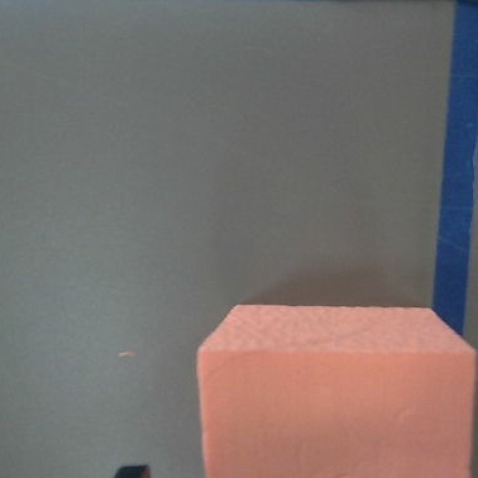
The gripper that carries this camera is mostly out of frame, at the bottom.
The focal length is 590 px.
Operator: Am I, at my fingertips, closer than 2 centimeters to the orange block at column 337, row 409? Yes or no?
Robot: No
